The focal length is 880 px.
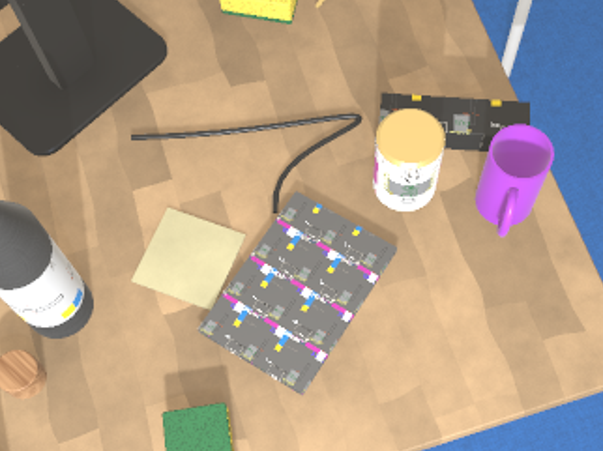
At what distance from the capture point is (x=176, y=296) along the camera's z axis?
993 millimetres

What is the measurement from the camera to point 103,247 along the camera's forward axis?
102.6cm

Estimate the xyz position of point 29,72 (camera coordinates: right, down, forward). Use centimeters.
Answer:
(-33.7, -18.8, 112.3)

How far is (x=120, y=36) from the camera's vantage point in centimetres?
114.0

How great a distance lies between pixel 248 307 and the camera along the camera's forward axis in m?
0.975

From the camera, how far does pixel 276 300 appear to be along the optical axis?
977mm

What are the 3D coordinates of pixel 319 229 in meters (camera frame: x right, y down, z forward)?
(0.021, 0.005, 1.012)

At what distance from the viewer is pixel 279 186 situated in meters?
1.043

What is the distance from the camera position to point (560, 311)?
966 millimetres

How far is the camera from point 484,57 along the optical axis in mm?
1116

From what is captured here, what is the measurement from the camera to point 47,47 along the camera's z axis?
104.1 centimetres
